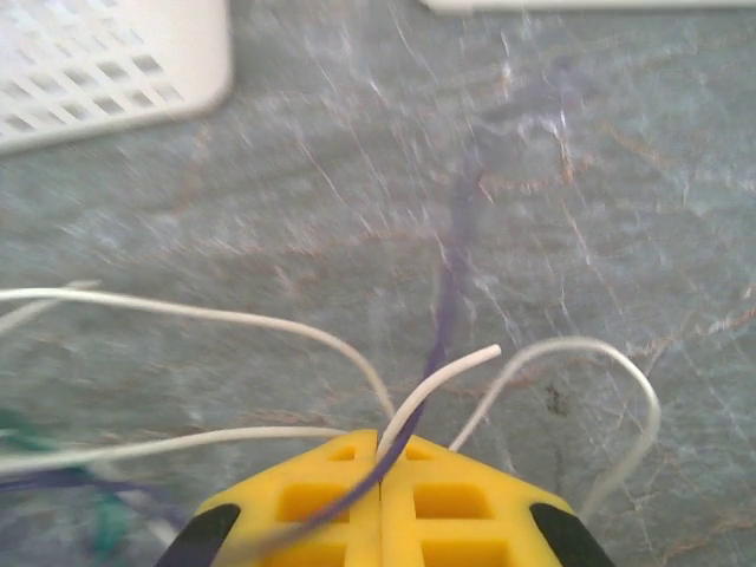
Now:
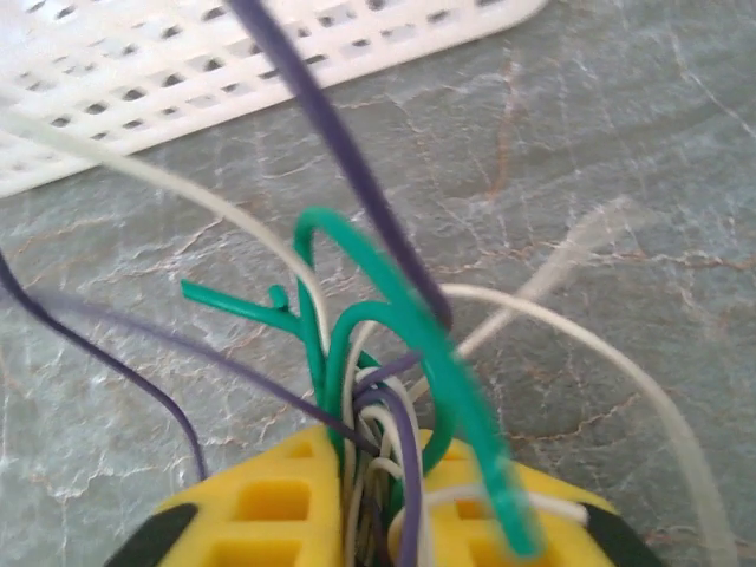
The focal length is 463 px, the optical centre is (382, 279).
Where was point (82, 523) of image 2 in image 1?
out of view
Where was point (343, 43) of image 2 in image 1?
[67, 106]
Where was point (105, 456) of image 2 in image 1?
out of view
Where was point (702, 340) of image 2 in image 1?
[283, 296]
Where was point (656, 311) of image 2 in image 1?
[261, 280]
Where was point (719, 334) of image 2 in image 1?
[293, 292]
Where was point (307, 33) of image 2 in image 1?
[33, 95]
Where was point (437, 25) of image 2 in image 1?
[139, 103]
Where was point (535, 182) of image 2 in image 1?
[204, 205]
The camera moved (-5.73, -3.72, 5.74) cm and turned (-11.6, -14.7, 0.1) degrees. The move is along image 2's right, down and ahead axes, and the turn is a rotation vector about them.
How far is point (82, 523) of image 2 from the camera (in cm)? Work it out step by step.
Same point in image 1: out of view, so can't triangulate
Estimated depth ~ 12.3 cm
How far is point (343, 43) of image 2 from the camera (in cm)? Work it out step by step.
Same point in image 1: (67, 106)
Lens distortion: small
Corrected for the turn = (67, 106) rotated by (11.6, 14.7, -0.1) degrees = (197, 21)
Disparity in x = 197 - 343 = -146 px
Pixels from centre = 197 - 382 = -185 px
Depth = (focal length * move right - pixels from centre * move ahead) / disparity = (463 * (-5.73) - (-185) * 5.74) / (-146) = (-2652.99 - (-1061.9)) / (-146) = -1591.09 / (-146) = 10.9 cm
